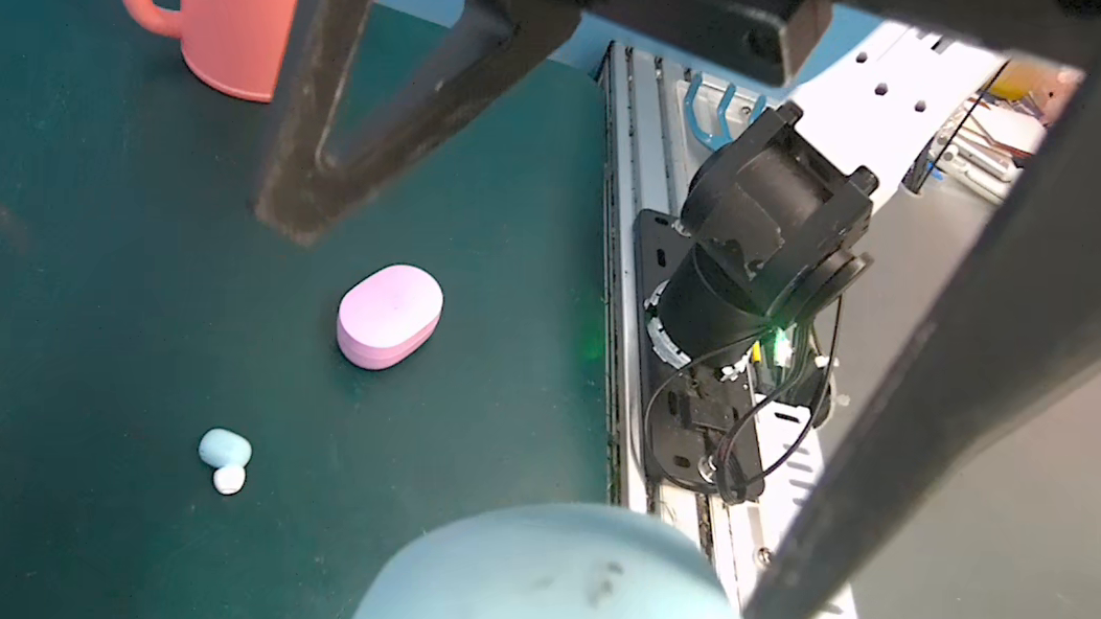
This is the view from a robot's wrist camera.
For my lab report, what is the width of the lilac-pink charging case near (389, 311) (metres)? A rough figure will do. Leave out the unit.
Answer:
0.06
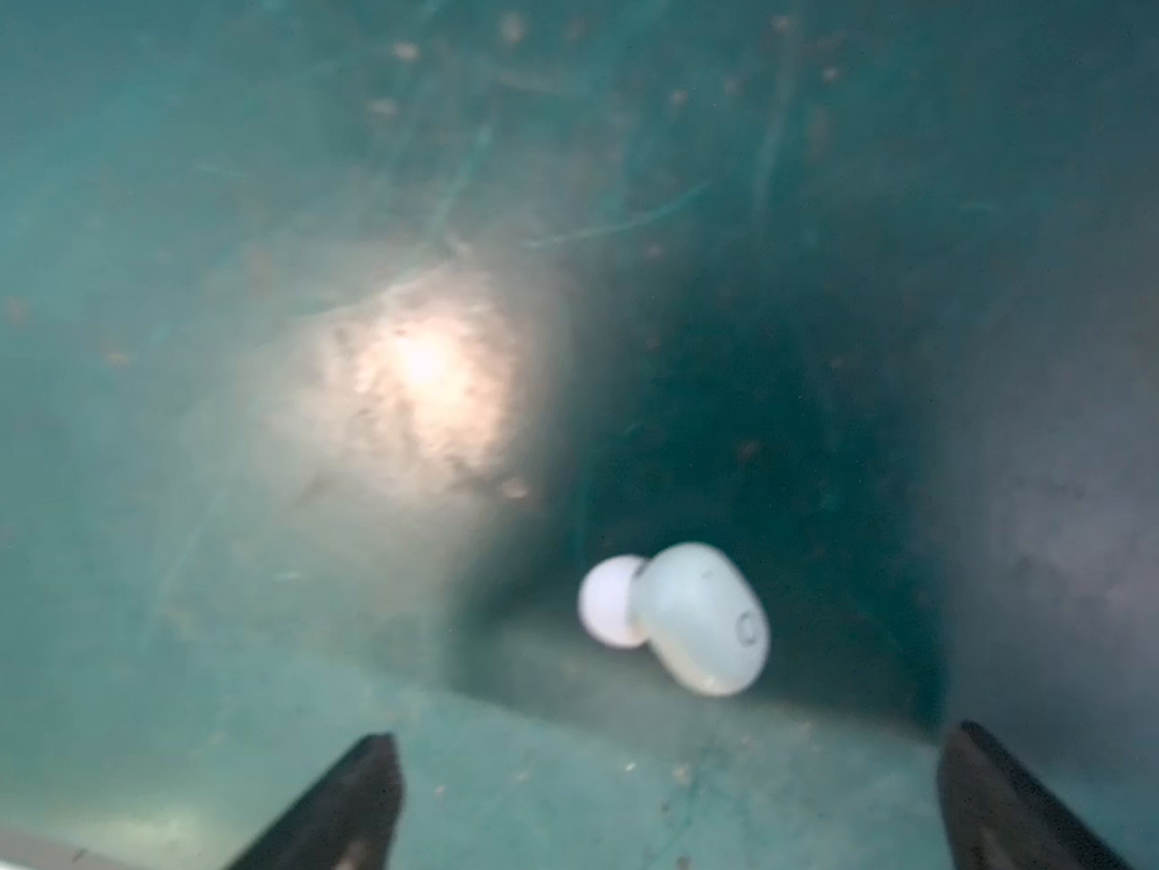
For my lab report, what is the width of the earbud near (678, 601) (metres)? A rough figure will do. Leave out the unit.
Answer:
0.02
